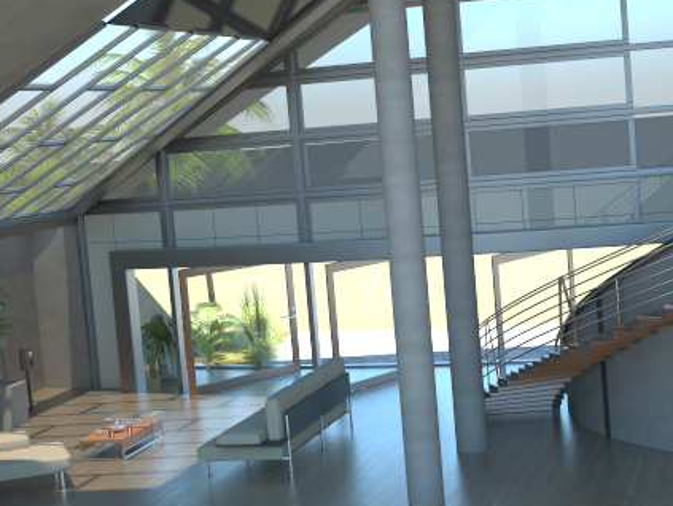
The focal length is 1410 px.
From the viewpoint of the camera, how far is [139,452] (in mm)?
18338

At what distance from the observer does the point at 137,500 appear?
15.9 meters

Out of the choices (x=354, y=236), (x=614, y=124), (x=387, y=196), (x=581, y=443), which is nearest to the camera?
(x=387, y=196)

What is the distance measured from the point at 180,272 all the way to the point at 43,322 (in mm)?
3297

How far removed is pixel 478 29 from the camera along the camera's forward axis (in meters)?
20.1

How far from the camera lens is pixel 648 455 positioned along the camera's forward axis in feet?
51.7

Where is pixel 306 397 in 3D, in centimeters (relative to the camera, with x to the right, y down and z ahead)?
(-36, 175, 1720)

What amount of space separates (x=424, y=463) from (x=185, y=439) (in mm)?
5299

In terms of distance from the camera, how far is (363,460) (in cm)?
1679

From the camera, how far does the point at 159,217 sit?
22.5 meters

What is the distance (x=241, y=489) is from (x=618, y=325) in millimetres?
4618

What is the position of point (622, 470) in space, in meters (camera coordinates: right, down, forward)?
(3.12, 2.37, 15.23)

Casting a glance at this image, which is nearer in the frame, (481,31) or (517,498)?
(517,498)

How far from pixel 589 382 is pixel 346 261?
511cm

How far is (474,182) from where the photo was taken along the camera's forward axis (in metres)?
20.3

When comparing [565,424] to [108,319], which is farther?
[108,319]

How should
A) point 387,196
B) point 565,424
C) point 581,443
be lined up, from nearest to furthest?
point 387,196 → point 581,443 → point 565,424

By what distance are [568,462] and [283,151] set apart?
7.61 metres

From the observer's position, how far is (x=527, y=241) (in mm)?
19971

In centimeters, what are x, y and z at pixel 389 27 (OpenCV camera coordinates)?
(53, -225, 1405)

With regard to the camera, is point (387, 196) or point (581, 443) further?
point (581, 443)

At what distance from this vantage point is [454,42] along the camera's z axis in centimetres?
1632

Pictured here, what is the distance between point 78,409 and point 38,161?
4.70 m
